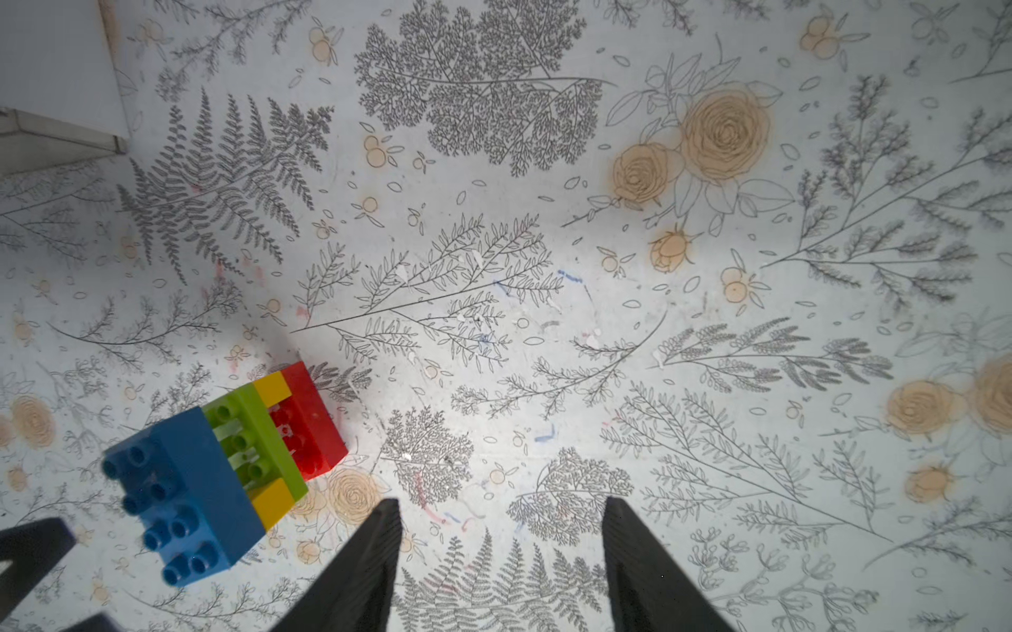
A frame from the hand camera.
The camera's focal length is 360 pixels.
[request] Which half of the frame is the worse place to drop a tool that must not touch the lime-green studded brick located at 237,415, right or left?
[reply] left
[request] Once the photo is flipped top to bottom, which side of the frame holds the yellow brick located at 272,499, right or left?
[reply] left
